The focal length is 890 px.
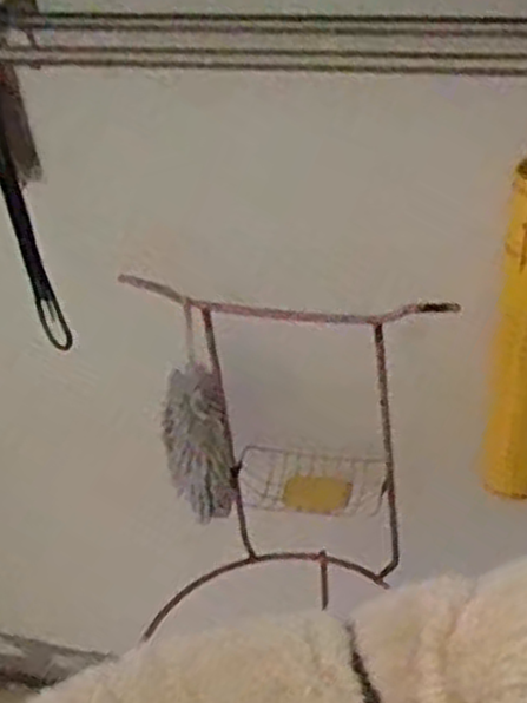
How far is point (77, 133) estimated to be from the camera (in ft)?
2.947

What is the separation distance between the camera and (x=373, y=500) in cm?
99.8

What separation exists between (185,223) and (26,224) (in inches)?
6.14

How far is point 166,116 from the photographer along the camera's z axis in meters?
0.867

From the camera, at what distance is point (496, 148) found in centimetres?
87.2

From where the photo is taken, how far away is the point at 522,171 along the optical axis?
76.9cm

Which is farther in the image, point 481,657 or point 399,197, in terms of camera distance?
point 399,197

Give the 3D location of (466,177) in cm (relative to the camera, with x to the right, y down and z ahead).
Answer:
(19.9, -16.6, 89.7)

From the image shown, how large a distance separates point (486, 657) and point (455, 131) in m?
0.703

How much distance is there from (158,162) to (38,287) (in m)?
0.187

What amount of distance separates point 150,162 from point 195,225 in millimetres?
76

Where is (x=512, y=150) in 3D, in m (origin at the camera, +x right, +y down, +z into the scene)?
(0.237, -0.186, 0.869)

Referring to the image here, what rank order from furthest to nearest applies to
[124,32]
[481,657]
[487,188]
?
[487,188], [124,32], [481,657]

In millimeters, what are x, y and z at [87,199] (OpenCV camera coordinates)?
(-173, -146, 934)

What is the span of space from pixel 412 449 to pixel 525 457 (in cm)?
12.5

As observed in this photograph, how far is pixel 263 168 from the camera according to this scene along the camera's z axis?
90.4 centimetres

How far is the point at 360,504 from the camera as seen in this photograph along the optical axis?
100.3cm

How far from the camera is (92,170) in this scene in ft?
3.000

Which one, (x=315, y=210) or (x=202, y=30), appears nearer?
(x=202, y=30)

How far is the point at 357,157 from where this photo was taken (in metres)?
0.899

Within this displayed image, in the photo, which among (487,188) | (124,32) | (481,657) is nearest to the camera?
(481,657)

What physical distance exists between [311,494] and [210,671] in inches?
27.88
